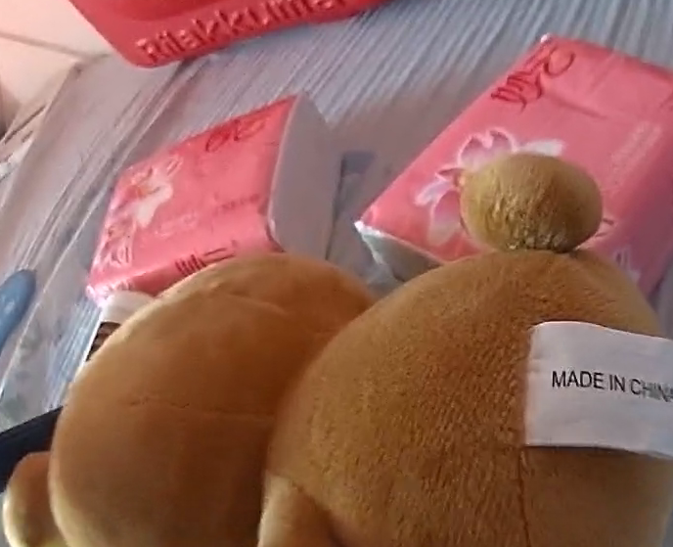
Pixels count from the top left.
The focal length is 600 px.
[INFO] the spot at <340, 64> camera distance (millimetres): 382
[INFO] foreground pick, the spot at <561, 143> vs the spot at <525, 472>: spot at <525, 472>
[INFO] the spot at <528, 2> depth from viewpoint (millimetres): 339
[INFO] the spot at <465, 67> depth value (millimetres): 321
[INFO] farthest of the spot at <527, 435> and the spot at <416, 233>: spot at <416, 233>
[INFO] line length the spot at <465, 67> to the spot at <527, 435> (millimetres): 270
